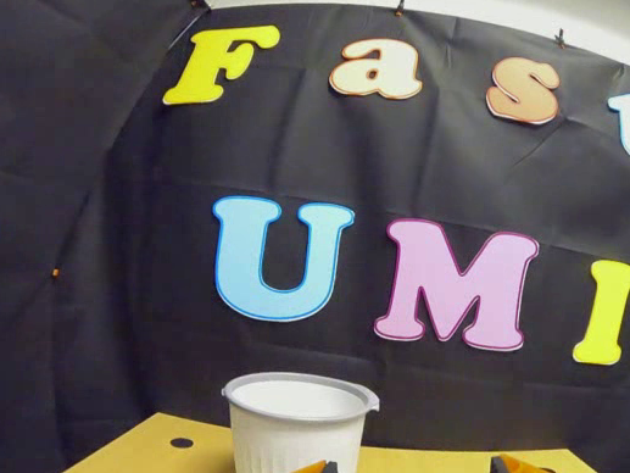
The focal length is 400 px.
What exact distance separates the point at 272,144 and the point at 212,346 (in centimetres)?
53.9

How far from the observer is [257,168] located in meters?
0.886

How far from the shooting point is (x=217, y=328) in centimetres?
84.8

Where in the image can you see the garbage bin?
[296, 438]

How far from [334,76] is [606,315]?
0.923m

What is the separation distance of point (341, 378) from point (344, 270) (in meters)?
0.269

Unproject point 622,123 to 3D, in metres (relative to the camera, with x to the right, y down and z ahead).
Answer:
(0.736, -0.374, 0.728)

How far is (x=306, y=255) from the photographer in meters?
0.836

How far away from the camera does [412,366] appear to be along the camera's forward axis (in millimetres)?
766

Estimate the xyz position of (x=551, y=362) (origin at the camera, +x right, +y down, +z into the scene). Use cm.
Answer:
(52.0, 30.9, 70.4)

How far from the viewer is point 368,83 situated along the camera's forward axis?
0.884 meters

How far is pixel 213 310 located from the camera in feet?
2.803

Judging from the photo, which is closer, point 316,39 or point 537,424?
point 537,424

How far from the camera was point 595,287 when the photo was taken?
712 millimetres

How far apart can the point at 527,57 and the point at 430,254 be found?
69.2cm

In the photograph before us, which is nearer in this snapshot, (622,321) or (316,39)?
(622,321)

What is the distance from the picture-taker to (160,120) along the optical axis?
96.7 cm
